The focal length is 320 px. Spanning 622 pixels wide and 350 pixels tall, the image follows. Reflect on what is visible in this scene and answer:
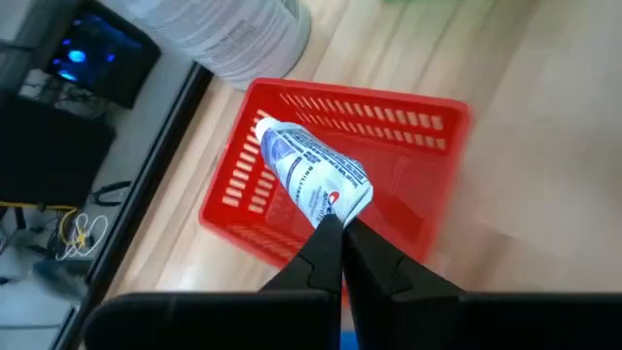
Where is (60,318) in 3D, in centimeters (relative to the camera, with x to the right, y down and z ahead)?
(-25.9, 14.4, 31.9)

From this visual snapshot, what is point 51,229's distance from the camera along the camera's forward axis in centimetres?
200.3

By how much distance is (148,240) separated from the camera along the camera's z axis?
0.322 m

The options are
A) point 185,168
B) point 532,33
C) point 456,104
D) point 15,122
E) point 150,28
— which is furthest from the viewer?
point 15,122

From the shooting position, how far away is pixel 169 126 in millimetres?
328

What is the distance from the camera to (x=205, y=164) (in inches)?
12.29

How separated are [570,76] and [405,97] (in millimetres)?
103

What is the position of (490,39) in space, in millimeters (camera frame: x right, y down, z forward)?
(117, -92, 207)

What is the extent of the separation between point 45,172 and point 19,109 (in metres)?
0.368

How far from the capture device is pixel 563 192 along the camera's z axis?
166 mm

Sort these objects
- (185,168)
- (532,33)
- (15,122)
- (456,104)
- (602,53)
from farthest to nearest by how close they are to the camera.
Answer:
(15,122)
(185,168)
(532,33)
(602,53)
(456,104)

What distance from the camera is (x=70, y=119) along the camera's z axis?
6.173 ft

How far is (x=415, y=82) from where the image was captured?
22.5 centimetres

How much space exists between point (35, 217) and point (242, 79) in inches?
101.86

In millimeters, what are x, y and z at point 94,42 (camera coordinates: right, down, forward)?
(-1352, -840, 1924)

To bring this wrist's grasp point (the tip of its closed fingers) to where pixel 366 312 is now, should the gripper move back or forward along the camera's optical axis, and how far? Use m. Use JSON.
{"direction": "back", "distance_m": 0.037}

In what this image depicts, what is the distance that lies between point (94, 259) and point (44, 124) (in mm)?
2009

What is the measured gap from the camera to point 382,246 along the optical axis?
0.080 m

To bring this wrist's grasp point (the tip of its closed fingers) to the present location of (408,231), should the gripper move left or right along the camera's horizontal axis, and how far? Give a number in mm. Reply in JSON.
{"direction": "right", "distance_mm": 50}

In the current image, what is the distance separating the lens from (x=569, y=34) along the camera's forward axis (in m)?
0.185

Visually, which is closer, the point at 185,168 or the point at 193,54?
the point at 193,54

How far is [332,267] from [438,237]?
140 millimetres

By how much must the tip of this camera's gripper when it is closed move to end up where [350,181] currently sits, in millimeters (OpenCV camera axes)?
(3, -18, 5)

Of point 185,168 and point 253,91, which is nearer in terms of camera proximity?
point 253,91

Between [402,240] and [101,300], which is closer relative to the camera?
[402,240]

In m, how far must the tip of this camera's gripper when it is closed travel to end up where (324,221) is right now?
0.012

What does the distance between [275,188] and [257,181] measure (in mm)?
18
